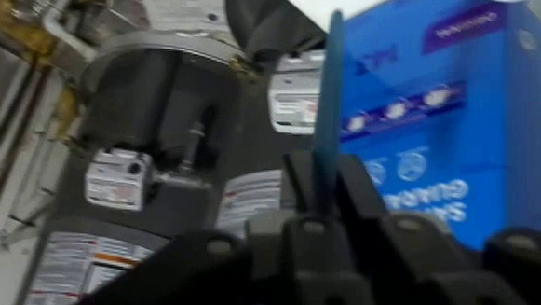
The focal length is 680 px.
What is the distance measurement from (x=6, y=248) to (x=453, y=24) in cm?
140.1

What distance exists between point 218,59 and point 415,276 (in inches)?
49.60

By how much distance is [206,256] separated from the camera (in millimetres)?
117

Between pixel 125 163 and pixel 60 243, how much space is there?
7.34 inches

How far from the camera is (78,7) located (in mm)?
1598

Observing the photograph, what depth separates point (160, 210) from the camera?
1.262 m

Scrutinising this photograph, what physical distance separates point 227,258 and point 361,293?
0.025 metres

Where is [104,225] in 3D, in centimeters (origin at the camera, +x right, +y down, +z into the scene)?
(-30.2, 13.2, 122.6)

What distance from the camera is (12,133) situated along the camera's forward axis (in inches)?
64.82

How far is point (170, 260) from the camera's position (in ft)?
0.380

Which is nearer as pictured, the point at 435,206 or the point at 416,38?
the point at 435,206

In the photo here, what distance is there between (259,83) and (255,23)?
0.148 meters

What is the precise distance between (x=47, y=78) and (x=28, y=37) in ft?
0.382

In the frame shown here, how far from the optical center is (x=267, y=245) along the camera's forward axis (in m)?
0.132

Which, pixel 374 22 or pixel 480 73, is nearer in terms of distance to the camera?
pixel 480 73

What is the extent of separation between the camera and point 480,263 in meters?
0.128

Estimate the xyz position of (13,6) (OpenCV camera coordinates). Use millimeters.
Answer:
(-647, -366, 1652)

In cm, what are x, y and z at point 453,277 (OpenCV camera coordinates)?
(2.7, 1.9, 10.8)

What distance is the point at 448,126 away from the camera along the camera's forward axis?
0.452 m

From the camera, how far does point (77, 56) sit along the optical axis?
1.731m
